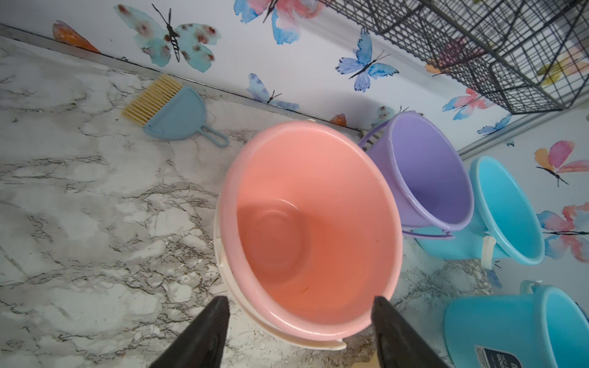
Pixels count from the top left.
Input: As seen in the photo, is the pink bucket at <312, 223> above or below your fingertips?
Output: The pink bucket at <312, 223> appears above the fingertips in the photo.
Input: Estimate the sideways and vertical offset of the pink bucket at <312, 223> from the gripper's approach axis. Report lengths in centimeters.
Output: The alignment correction needed for the pink bucket at <312, 223> in the end effector's frame is 3.0 cm to the right and 14.5 cm down.
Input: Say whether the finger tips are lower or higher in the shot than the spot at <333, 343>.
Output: The finger tips are higher in the shot.
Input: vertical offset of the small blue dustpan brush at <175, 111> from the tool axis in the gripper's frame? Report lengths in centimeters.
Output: The up/down move of the end effector in its own frame that lines it up with the small blue dustpan brush at <175, 111> is 3.5 cm up.
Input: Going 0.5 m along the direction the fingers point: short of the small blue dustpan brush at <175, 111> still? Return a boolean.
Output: False
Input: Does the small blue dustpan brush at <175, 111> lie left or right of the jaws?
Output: That's left.
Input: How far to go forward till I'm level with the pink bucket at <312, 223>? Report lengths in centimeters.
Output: 25.7 cm ahead.
